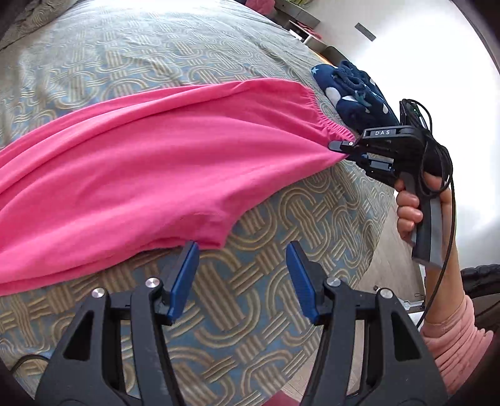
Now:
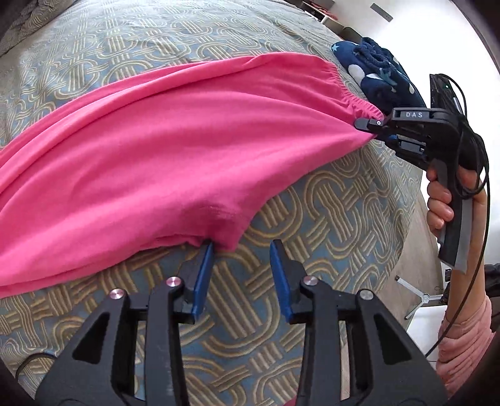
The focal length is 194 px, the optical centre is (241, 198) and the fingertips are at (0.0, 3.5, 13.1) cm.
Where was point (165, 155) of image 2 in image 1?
[160, 170]
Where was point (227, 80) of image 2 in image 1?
[214, 104]
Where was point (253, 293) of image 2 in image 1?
[236, 290]
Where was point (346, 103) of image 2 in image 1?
[321, 127]
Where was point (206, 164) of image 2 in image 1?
[196, 179]
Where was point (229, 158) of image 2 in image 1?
[216, 177]
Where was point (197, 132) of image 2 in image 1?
[188, 151]
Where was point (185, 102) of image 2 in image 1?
[177, 123]
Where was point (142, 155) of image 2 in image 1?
[139, 169]
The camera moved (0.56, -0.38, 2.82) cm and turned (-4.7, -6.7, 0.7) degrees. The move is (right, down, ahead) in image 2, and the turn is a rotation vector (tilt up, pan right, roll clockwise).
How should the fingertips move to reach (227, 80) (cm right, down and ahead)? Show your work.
Same point in image 1: (214, 104)
Lens distortion: too large to triangulate
Estimated depth ≈ 16.9 cm
Right of the camera ≈ -1.5 cm
Down from the camera ≈ -12.0 cm
Offset = (right, down, depth) - fingertips = (-1.5, -12.0, 16.9) - (0.0, 3.5, 13.1) = (-1.5, -15.5, 3.8) cm
Between the fingers? no
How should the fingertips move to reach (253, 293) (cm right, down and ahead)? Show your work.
Same point in image 1: (236, 290)
Lens distortion: small
Corrected for the turn = (236, 290) rotated by (4.7, 6.7, -0.7) degrees = (260, 271)
Disparity in y = 271 - 293 = -22 px
Pixels from centre = 271 - 198 = 73 px
Depth = (focal length × move down - pixels from centre × move ahead) / disparity = (194 × (-0.38) - 73 × 2.82) / (-22) = (-73.72 - 205.86) / (-22) = -279.58 / (-22) = 12.7 cm
Right of the camera ≈ 0.8 cm
Down from the camera ≈ 6.8 cm
Offset = (right, down, depth) - fingertips = (0.8, 6.8, 12.7) - (0.0, 3.5, 13.1) = (0.8, 3.3, -0.4) cm
Between the fingers? no
